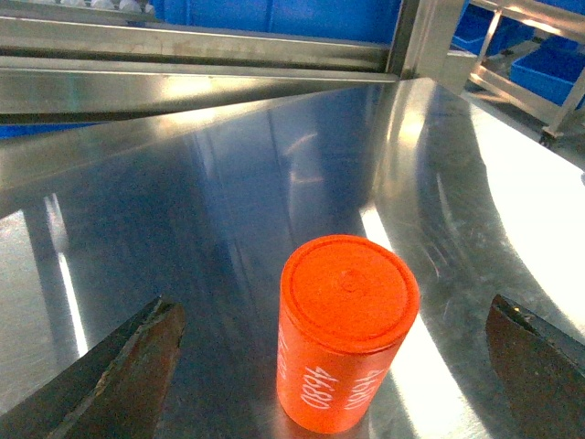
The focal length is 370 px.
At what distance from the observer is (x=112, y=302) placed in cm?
21.9

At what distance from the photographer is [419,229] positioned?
29.0 centimetres

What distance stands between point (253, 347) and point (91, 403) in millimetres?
144

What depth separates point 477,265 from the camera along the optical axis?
263mm

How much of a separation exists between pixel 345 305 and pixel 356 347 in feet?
0.05

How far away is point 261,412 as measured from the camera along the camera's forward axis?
0.18 metres

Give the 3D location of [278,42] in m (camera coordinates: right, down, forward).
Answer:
(-0.024, -0.226, 0.445)

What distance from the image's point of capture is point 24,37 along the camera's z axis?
1.102 feet

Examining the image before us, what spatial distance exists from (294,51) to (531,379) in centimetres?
46.0

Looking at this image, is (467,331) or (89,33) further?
(89,33)

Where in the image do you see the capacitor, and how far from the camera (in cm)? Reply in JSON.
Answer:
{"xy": [343, 338], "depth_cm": 11.5}

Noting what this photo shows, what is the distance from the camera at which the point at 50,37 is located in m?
0.34

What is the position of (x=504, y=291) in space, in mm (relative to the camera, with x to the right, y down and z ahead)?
(140, 44, 248)

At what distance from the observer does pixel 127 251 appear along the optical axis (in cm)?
24.9

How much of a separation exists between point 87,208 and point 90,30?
197 mm

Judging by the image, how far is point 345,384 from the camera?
12.7cm

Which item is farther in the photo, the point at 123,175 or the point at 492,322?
the point at 123,175

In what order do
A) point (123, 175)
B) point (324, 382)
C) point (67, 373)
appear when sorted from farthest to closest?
point (123, 175) → point (324, 382) → point (67, 373)
